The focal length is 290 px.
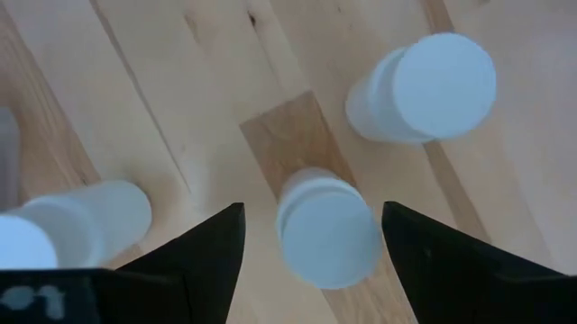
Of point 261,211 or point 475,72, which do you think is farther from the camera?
point 261,211

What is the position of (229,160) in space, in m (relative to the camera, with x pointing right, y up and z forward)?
(-0.036, 0.003, 0.170)

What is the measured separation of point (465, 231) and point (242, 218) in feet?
0.472

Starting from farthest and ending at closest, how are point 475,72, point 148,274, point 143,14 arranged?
point 143,14
point 475,72
point 148,274

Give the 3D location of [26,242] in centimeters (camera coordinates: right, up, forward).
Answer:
(-9.4, -2.8, 10.3)

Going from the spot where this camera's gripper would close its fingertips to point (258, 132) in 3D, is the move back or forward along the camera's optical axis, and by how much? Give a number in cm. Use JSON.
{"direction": "forward", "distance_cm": 5.9}

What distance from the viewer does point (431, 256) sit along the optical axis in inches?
2.96

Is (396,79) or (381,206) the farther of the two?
(381,206)

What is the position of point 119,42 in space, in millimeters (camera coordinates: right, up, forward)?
(-97, 69, 164)

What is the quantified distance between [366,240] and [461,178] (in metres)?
0.103

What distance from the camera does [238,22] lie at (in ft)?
0.534

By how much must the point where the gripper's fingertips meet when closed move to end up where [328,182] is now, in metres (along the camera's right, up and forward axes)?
(0.005, 0.012, 0.007)

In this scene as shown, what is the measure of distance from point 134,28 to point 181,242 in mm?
146

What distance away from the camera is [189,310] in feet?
0.201

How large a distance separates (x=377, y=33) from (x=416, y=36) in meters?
0.023

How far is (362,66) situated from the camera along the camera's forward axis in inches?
6.49

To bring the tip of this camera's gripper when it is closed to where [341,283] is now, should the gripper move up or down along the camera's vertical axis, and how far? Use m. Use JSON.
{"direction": "down", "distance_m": 0.023}

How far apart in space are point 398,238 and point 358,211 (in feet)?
0.051

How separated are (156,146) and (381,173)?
0.433ft

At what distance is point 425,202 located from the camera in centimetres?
17.2

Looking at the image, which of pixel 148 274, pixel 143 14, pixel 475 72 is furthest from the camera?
pixel 143 14

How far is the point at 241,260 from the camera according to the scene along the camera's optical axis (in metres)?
0.096

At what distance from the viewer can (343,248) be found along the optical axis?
102mm

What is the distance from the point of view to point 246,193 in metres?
0.172

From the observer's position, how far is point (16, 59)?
0.165 meters

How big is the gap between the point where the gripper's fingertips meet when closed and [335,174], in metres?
0.064

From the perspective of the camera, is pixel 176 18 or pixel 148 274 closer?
pixel 148 274
